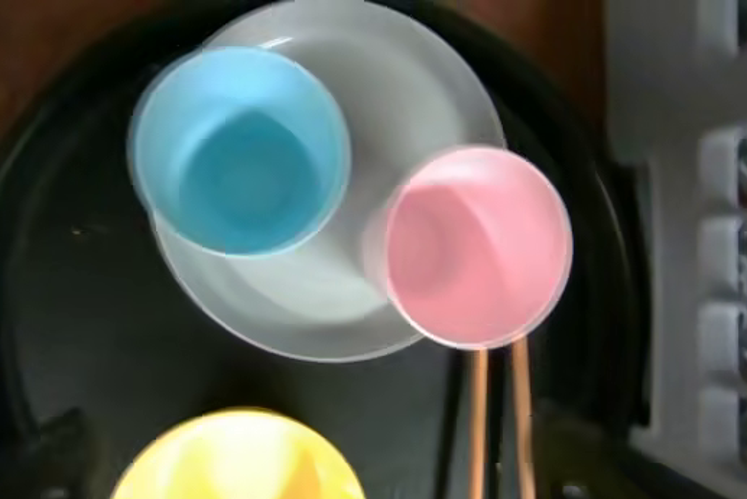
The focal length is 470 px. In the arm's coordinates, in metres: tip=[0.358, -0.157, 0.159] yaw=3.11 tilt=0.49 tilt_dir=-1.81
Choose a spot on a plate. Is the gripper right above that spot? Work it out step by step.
Plate: pixel (288, 313)
Spot straight below the gripper: (286, 332)
Error right in the image ≈ 0.002 m
Error up in the image ≈ 0.009 m
Image right, in the arm's axes = (cos(yaw), sin(yaw)) = (cos(3.11), sin(3.11)) = (-1.000, 0.032)
Image up, in the arm's axes = (-sin(yaw), cos(yaw)) = (-0.032, -1.000)
Move = error right × image right + error up × image up = 0.002 × (-1.000, 0.032) + 0.009 × (-0.032, -1.000) = (-0.002, -0.009) m
Target = tip + move = (0.358, -0.157) + (-0.002, -0.009) = (0.356, -0.166) m
Distance to move = √((-0.002)² + (-0.009)²) = 0.009 m
Lined up (within 0.02 m)? 0.009 < 0.02, so yes
